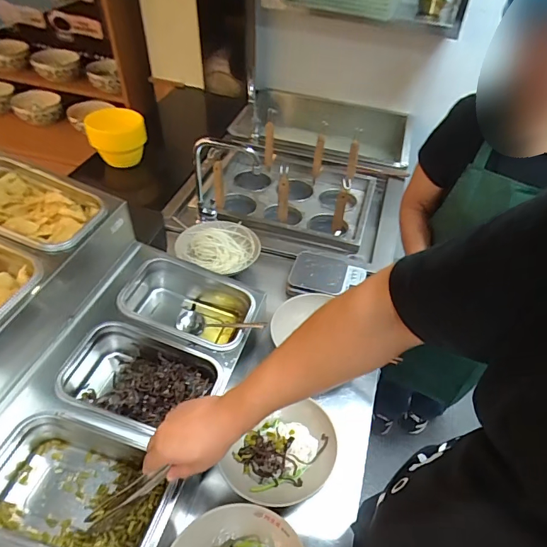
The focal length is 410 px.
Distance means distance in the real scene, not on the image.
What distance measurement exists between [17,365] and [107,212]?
0.311m

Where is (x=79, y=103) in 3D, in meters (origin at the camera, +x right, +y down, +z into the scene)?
(-0.799, -0.692, 1.896)

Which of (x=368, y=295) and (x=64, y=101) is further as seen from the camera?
(x=64, y=101)

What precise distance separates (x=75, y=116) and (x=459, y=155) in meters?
1.686

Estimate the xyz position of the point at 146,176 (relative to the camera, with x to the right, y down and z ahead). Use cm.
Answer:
(-48.4, -36.2, 170.2)

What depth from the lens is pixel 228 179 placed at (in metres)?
1.682

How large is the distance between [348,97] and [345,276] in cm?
184.1

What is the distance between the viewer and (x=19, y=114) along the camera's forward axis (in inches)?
77.44

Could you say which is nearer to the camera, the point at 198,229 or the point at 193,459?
the point at 193,459

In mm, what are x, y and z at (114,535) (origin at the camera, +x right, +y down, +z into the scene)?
(-235, 390, 587)

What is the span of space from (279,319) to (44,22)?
66.80 inches

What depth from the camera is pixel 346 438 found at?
0.985m

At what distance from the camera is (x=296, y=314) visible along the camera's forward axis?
946 millimetres

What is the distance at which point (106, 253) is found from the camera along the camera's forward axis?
36.23 inches

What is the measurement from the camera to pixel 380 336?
43.8 cm

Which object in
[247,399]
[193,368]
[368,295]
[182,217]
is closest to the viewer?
[368,295]

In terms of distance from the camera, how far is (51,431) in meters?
0.647

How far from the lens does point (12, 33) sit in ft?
6.257

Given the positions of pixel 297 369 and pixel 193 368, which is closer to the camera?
pixel 297 369

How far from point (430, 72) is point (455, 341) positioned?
2034 mm

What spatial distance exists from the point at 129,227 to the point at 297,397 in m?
0.569

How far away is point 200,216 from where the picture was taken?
51.33 inches

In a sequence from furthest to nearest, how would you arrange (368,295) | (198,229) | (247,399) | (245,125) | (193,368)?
(245,125), (198,229), (193,368), (247,399), (368,295)
